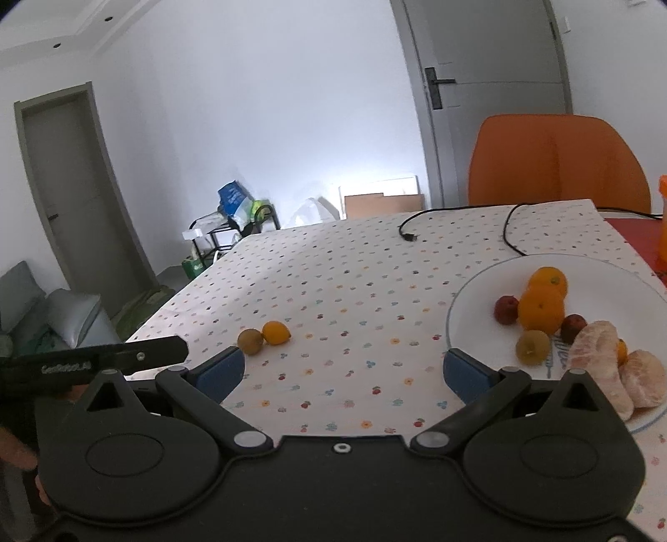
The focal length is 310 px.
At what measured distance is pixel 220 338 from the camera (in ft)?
1.095

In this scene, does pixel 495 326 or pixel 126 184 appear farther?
pixel 126 184

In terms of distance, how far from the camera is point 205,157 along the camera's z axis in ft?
6.255

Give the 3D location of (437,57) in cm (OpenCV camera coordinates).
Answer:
(48.0, -111.0, 123.7)

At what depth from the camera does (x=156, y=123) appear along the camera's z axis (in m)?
1.834

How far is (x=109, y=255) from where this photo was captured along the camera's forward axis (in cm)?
205.0

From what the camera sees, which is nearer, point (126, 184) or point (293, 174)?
point (293, 174)

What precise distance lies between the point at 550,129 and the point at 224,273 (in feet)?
2.538

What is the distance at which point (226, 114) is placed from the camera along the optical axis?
1.709m

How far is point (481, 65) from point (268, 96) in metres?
1.209

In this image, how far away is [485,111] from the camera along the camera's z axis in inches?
51.70

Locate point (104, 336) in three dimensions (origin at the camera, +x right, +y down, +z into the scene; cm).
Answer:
(-121.2, 30.2, 121.6)

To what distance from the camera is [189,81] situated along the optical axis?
5.323 feet

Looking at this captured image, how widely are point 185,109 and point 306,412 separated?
224.8 centimetres

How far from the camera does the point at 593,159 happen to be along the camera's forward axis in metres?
0.506

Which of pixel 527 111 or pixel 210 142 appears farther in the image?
pixel 210 142

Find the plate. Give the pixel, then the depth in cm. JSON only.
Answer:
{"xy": [471, 292], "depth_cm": 24.9}

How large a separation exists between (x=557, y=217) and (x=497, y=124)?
0.323 m
